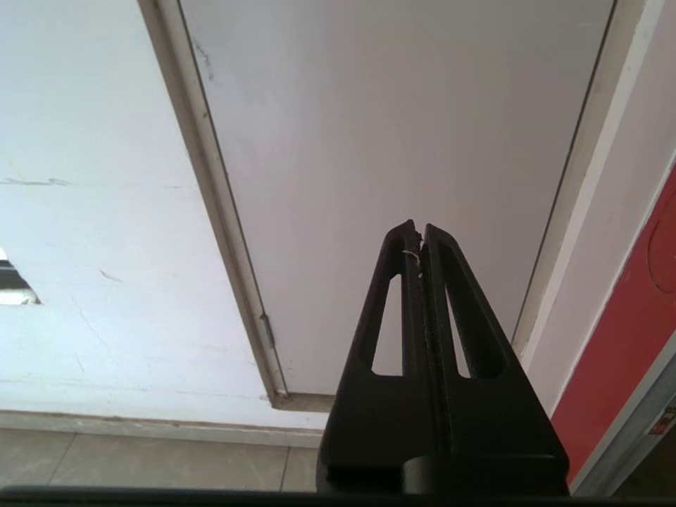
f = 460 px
What's the distance from my viewpoint to pixel [291, 383]? Report lengths in inches. Answer: 41.5 in
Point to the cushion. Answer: I can't answer that: there isn't a cushion in the photo.
How far back from the lens is pixel [468, 236]? Report lengths in inches. Answer: 27.8 in
